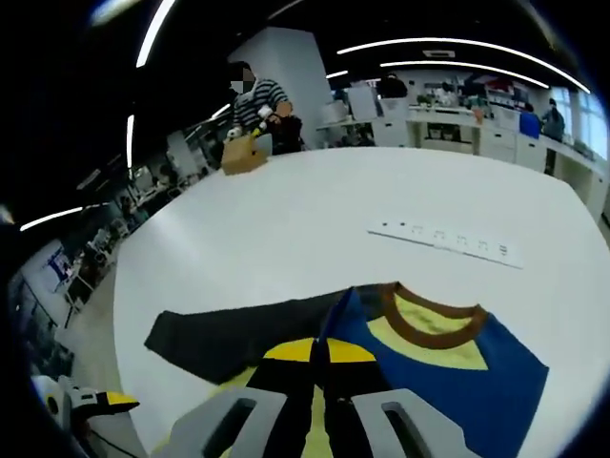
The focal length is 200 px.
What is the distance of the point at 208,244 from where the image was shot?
490 millimetres

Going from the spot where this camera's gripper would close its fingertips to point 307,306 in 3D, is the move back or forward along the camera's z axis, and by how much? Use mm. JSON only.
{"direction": "forward", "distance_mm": 136}

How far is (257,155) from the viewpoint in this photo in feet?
3.479

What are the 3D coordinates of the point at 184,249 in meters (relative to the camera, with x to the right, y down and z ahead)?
(-0.393, 0.010, 0.517)

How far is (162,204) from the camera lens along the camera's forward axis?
10.975 ft

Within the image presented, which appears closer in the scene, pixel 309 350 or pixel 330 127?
pixel 309 350

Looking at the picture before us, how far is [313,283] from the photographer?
0.981ft

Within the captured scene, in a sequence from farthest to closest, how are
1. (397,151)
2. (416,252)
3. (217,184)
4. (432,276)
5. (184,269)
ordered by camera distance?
(217,184), (397,151), (184,269), (416,252), (432,276)

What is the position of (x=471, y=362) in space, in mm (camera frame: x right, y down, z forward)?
(162, 121, 138)

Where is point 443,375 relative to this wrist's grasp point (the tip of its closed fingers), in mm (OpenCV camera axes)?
(107, 64, 3)

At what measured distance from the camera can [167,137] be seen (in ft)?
10.719

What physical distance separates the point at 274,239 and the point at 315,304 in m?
0.201

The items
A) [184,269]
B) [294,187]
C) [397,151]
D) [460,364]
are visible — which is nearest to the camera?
[460,364]

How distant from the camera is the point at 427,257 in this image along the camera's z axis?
0.277 m

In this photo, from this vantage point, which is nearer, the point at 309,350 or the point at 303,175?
the point at 309,350

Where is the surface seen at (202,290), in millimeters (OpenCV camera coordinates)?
(-223, 88, 349)

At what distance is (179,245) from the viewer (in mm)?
550

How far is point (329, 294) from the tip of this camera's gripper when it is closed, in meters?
0.147

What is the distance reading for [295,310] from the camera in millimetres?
264

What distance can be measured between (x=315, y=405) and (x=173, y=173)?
509.8cm

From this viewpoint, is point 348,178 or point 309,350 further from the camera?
point 348,178

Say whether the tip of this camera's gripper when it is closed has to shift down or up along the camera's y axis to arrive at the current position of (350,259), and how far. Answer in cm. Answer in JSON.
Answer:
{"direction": "up", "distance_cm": 3.5}

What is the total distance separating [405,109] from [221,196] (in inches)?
77.62

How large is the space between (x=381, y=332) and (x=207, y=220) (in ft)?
2.129

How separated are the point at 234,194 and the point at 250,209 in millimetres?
254

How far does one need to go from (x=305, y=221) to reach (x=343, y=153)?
0.556 meters

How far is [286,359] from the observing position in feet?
0.266
